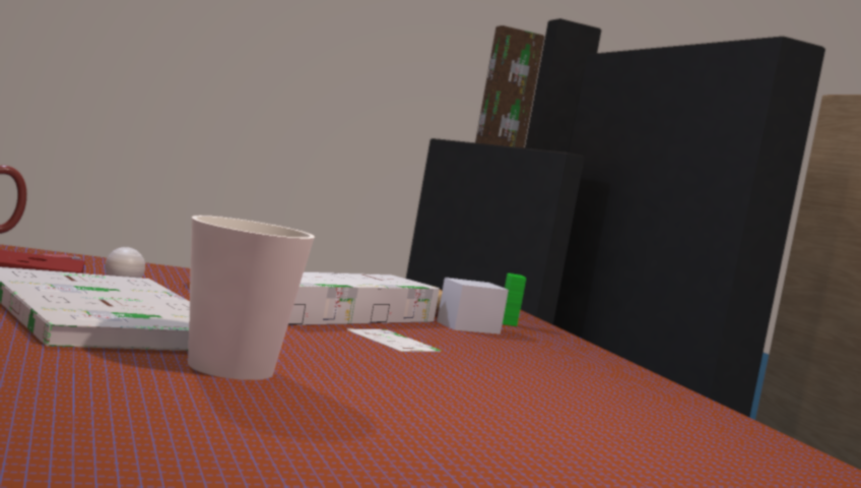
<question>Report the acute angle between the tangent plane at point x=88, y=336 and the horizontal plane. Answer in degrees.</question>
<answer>around 90°</answer>
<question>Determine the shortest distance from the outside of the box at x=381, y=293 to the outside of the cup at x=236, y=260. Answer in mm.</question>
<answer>around 171 mm</answer>
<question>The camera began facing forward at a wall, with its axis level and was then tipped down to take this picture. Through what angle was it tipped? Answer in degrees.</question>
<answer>around 5°</answer>
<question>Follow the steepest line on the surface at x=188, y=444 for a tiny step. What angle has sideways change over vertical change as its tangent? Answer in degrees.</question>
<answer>around 90°</answer>
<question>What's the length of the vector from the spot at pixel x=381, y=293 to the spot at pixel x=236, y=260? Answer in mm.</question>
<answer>around 371 mm</answer>
